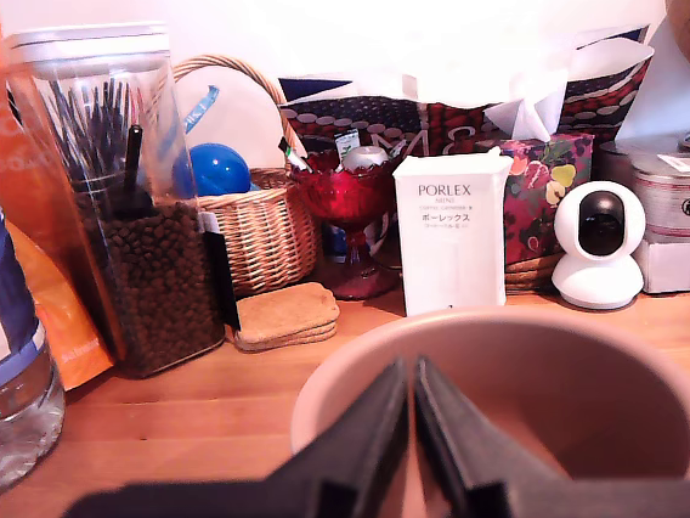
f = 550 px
how far away is the lid at (68, 43) from the camera in this shot Answer: 351 mm
8.9 mm of clearance, enough for the lid at (68, 43)? Answer: no
